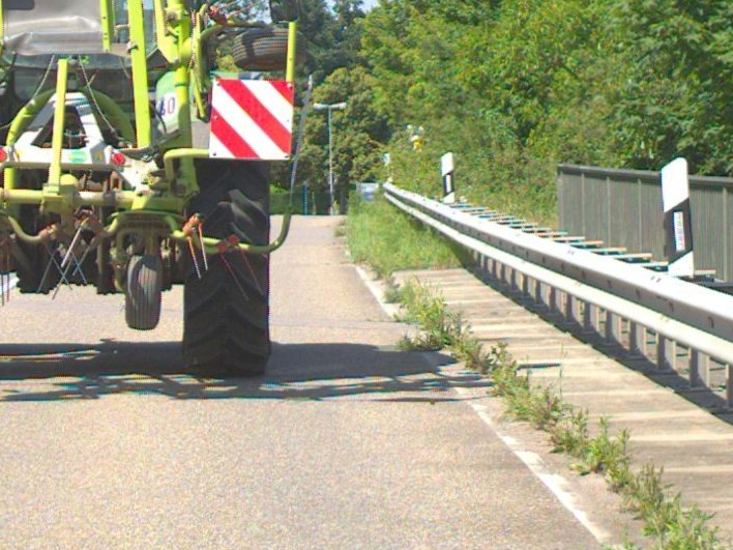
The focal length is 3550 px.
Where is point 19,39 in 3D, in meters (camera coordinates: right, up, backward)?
(-1.84, 1.24, -18.70)

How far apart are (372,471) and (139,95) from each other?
17.9 ft

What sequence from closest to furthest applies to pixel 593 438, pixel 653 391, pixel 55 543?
pixel 55 543
pixel 593 438
pixel 653 391

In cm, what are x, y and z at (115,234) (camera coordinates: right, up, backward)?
(-145, 23, -2041)

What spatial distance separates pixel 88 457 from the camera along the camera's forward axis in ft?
53.1

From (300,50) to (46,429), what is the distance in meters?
2.49

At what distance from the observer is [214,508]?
14.1 meters

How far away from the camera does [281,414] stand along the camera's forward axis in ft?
60.4

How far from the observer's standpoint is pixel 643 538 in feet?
43.1

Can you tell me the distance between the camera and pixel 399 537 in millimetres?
13188

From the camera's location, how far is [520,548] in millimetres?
12876

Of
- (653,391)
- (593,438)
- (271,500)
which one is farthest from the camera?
(653,391)

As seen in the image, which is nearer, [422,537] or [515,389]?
[422,537]

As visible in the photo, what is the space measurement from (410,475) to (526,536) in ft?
7.54

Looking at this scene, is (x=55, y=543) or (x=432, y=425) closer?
(x=55, y=543)

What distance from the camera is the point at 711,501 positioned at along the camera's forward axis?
13759 mm

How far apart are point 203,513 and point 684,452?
108 inches

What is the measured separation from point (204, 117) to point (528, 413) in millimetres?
2802

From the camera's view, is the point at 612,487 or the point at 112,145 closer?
the point at 612,487

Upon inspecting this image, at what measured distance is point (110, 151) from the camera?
18.8m

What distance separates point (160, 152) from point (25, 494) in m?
5.18

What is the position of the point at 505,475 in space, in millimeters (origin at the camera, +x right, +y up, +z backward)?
(600, -857, -15370)

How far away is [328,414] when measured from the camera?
18473 millimetres
